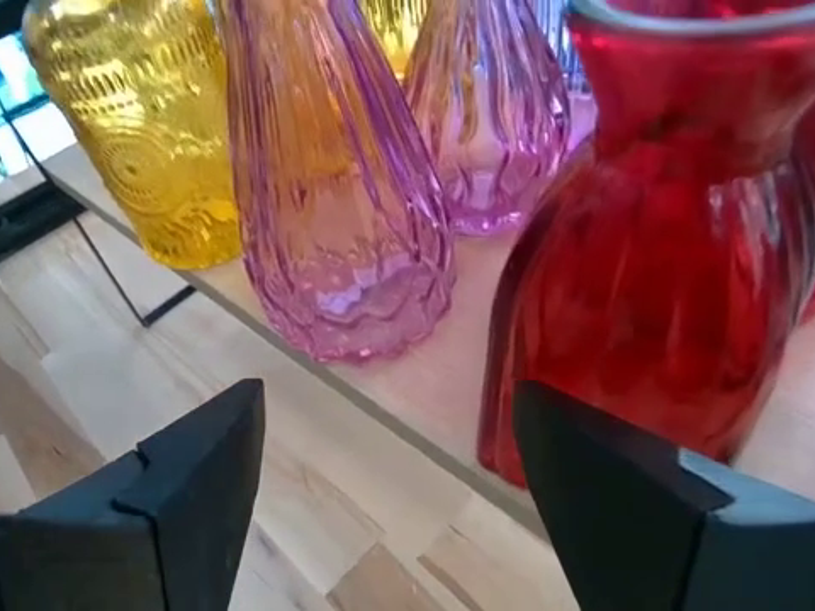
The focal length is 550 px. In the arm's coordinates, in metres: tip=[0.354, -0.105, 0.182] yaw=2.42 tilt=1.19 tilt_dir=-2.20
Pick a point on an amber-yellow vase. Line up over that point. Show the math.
Amber-yellow vase: pixel (158, 126)
Spot straight below the gripper: below the image
Offset right in the image ≈ -0.075 m
Offset up in the image ≈ 0.120 m
Image right, in the arm's axes = (cos(yaw), sin(yaw)) = (cos(2.42), sin(2.42)) = (-0.751, 0.661)
Image up, in the arm's axes = (-sin(yaw), cos(yaw)) = (-0.661, -0.751)
Move = offset right * image right + offset up * image up = -0.075 * (-0.751, 0.661) + 0.120 * (-0.661, -0.751) = (-0.023, -0.140) m
Target = tip + move = (0.354, -0.105) + (-0.023, -0.140) = (0.331, -0.245) m
Distance to move = sqrt((-0.023)^2 + (-0.140)^2) = 0.142 m
Lined up to begin with (within 0.02 m)? 0.142 >= 0.02, so no
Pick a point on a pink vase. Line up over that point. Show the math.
Pink vase: pixel (335, 202)
Spot straight below the gripper: below the image
Offset right in the image ≈ -0.010 m
Offset up in the image ≈ 0.059 m
Image right, in the arm's axes = (cos(yaw), sin(yaw)) = (cos(2.42), sin(2.42)) = (-0.751, 0.661)
Image up, in the arm's axes = (-sin(yaw), cos(yaw)) = (-0.661, -0.751)
Move = offset right * image right + offset up * image up = -0.010 * (-0.751, 0.661) + 0.059 * (-0.661, -0.751) = (-0.031, -0.051) m
Target = tip + move = (0.354, -0.105) + (-0.031, -0.051) = (0.323, -0.156) m
Distance to move = sqrt((-0.031)^2 + (-0.051)^2) = 0.060 m
Lined up to begin with (within 0.02 m)? 0.060 >= 0.02, so no
